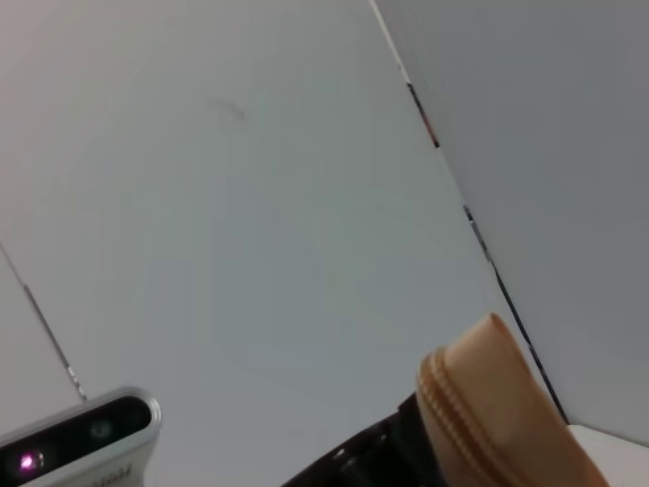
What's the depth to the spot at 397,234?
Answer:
81.3 centimetres
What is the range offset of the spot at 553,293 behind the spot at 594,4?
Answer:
21.3 centimetres
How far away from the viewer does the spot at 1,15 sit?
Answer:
71.5 centimetres
